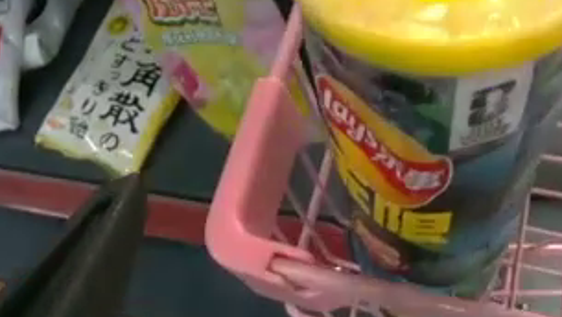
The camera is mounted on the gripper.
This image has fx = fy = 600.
The estimated depth of the spot at pixel (386,177) from the camera is 16.1cm.
Measured from the camera, the closer of the spot at pixel (330,37) and the spot at pixel (234,93) is the spot at pixel (330,37).
As for the spot at pixel (212,246) and the spot at pixel (446,117), the farther away is the spot at pixel (212,246).
From the lens, the spot at pixel (446,273) is about 20.9cm away.
From where the picture was taken, the spot at pixel (450,181) is about 15.2cm away.
